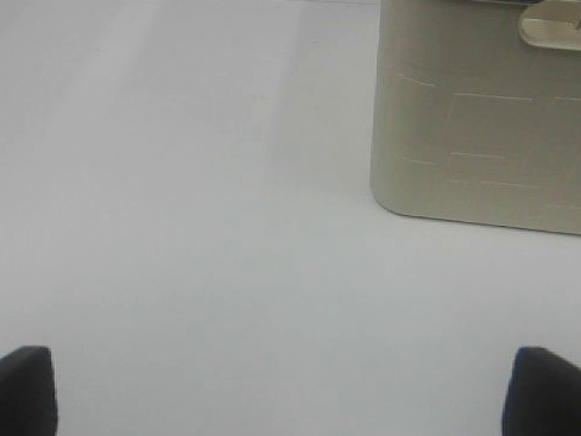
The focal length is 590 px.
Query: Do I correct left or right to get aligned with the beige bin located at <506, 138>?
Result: right
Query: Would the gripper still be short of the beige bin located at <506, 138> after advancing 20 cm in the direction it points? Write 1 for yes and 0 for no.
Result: 1
